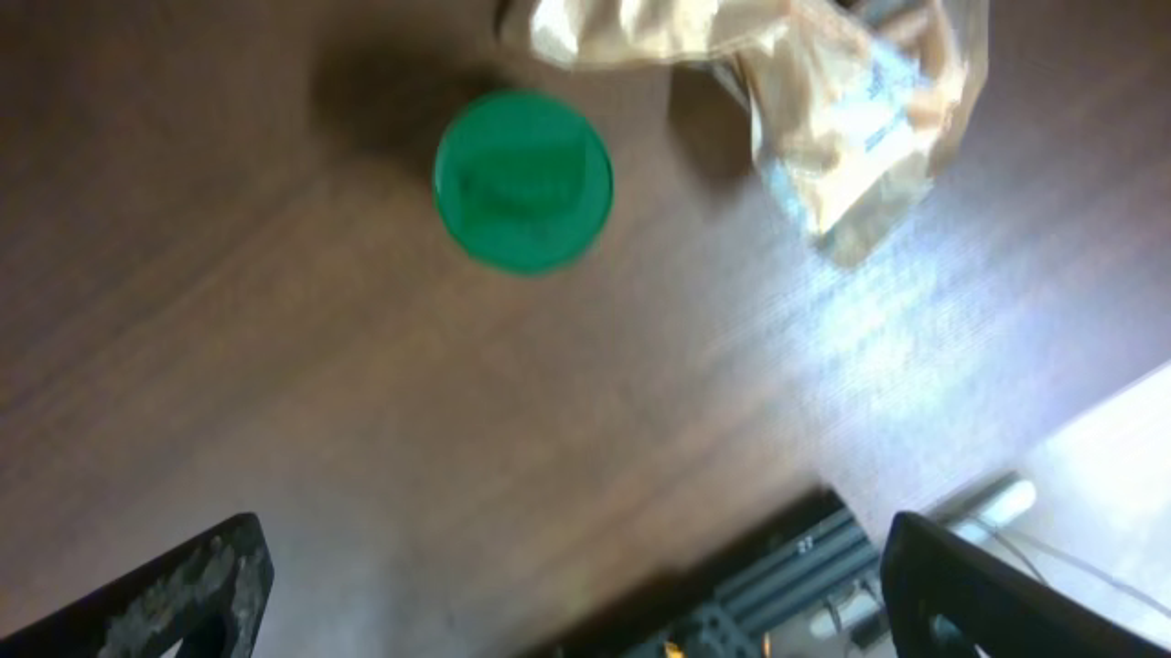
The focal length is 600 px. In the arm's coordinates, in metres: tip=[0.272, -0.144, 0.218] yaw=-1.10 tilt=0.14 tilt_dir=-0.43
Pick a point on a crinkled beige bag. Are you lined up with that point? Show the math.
Crinkled beige bag: pixel (855, 79)
Spot straight below the gripper: (533, 249)
Error right in the image ≈ 0.129 m
Error up in the image ≈ 0.080 m
Image right, in the arm's axes = (cos(yaw), sin(yaw)) = (cos(-1.10), sin(-1.10)) = (0.454, -0.891)
Image up, in the arm's axes = (-sin(yaw), cos(yaw)) = (0.891, 0.454)
Move = error right * image right + error up * image up = 0.129 * (0.454, -0.891) + 0.080 * (0.891, 0.454) = (0.130, -0.079) m
Target = tip + move = (0.272, -0.144) + (0.130, -0.079) = (0.402, -0.223) m
Length of the move = sqrt(0.130^2 + (-0.079)^2) = 0.152 m
Lined up (within 0.02 m)? 0.152 >= 0.02, so no
